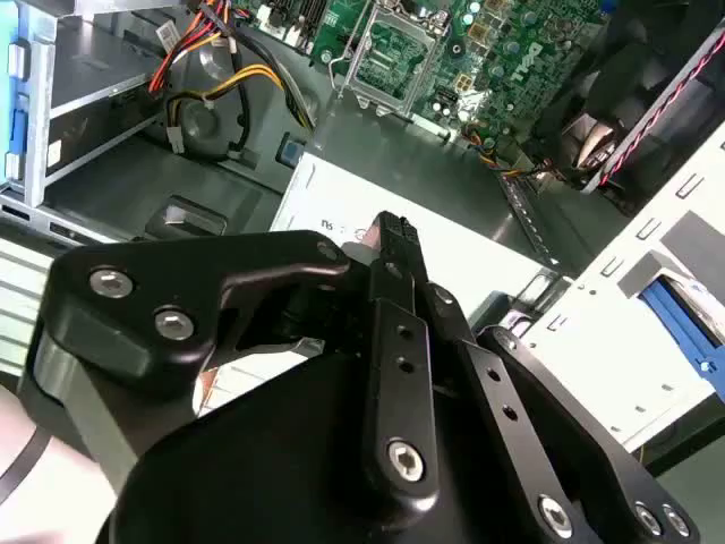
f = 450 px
How far does the pale fixture at pixel column 612, row 331 lie from the point of view of this shot?
[A] 44.3 centimetres
[B] 24.4 centimetres
[A]
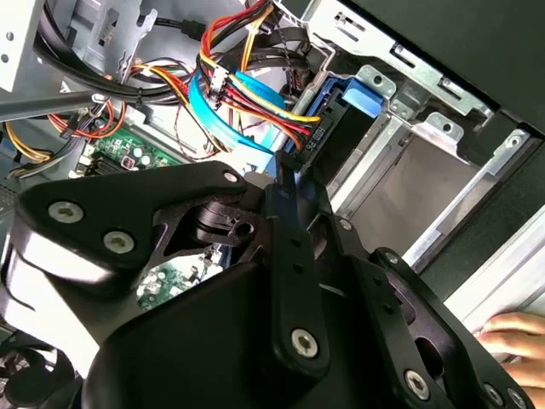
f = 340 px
How far does the blue carrier at pixel column 345, row 98 lie from the point of view of this shot?
[A] 7.9 centimetres
[B] 13.9 centimetres
[C] 4.5 centimetres
[B]
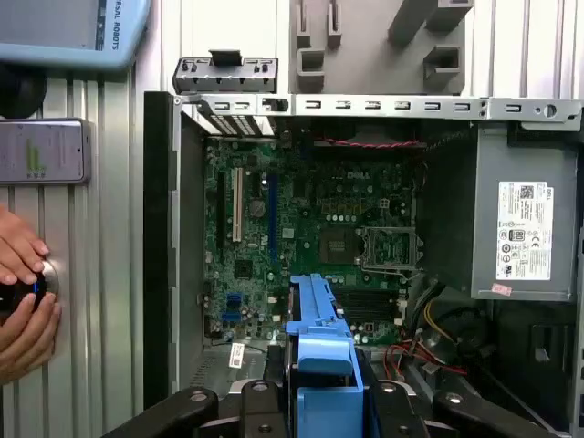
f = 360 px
How far does point column 565, row 219 lie from the point of view of this shot?
[A] 50.3 centimetres
[B] 27.9 centimetres
[B]
